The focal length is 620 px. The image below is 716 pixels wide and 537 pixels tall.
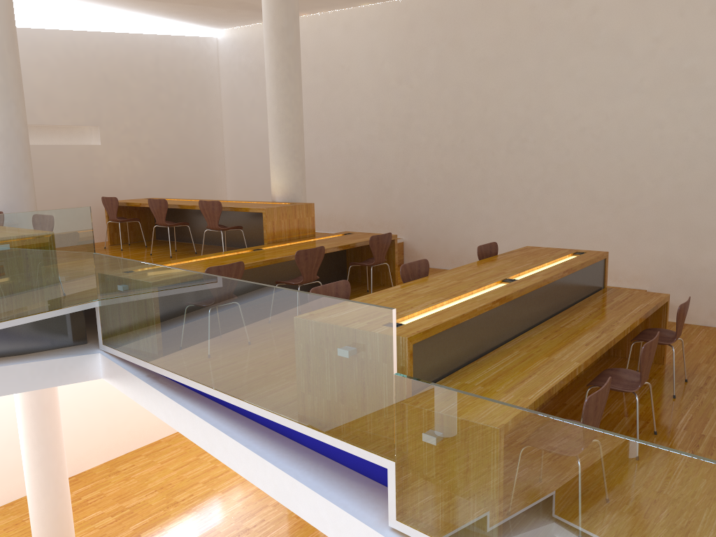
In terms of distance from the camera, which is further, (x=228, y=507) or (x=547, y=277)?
(x=228, y=507)

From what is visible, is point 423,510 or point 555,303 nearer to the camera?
point 423,510

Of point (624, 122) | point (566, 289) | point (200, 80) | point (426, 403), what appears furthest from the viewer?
point (200, 80)

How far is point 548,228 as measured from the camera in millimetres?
7245

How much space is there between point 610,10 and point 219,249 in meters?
5.23

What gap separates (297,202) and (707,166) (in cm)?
441

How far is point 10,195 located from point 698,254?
6.95 m

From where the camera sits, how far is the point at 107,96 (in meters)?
8.85

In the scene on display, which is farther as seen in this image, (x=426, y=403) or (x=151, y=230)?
(x=151, y=230)

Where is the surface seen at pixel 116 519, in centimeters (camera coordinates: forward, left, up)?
(783, 305, -317)

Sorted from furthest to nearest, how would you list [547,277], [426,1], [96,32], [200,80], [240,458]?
[200,80] > [96,32] > [426,1] > [547,277] > [240,458]

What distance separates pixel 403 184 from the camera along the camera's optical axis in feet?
27.6

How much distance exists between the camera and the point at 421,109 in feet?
26.4

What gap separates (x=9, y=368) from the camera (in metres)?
4.52

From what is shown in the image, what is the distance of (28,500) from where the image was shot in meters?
6.81

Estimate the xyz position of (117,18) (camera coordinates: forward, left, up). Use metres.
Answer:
(8.99, 3.49, 3.62)

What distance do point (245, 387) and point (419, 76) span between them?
5469 millimetres

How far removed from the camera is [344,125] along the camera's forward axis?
8882 mm

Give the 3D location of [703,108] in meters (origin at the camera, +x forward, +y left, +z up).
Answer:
(6.09, -3.39, 1.58)

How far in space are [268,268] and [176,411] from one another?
240cm

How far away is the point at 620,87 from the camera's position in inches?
257

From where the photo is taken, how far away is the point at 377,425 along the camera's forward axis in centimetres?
309

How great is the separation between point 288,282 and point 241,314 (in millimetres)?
1777
